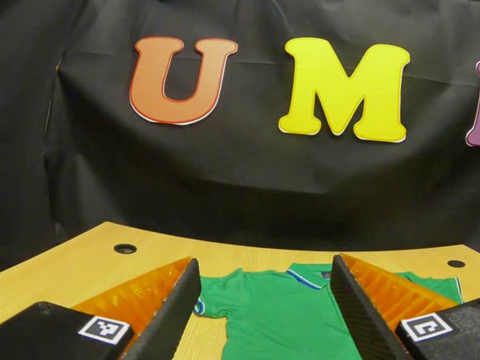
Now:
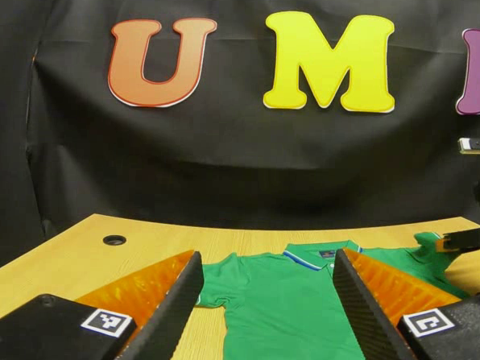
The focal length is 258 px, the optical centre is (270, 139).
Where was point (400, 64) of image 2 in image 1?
[414, 95]
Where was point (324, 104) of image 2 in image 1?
[337, 131]
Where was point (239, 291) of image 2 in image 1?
[242, 304]
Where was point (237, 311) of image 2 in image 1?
[238, 322]
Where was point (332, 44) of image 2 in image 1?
[348, 73]
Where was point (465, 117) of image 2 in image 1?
[475, 149]
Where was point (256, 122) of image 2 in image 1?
[270, 145]
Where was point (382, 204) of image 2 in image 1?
[386, 230]
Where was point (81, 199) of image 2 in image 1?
[95, 207]
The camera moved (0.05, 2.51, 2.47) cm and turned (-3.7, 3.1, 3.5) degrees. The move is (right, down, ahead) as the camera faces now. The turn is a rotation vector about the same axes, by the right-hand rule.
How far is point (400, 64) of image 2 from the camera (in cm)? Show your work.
Match in image 1: (414, 95)
Lens distortion: too large to triangulate
Estimated depth ≈ 61.4 cm
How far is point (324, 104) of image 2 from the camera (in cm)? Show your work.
Match in image 1: (337, 131)
Lens distortion: too large to triangulate
Estimated depth ≈ 62.2 cm
